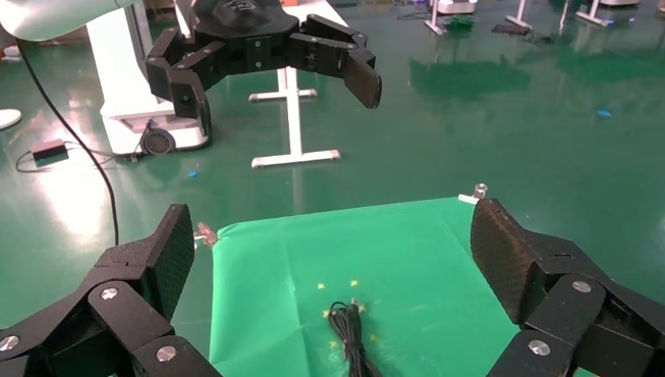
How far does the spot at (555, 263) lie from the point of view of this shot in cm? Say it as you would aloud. Eleven centimetres
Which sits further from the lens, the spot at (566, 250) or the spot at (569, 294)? The spot at (566, 250)
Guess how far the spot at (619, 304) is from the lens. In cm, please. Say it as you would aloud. Ten centimetres
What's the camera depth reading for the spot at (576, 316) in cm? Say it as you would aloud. Nine centimetres
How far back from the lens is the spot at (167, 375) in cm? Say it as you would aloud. Seven centimetres
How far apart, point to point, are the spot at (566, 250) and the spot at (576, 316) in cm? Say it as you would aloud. Three centimetres
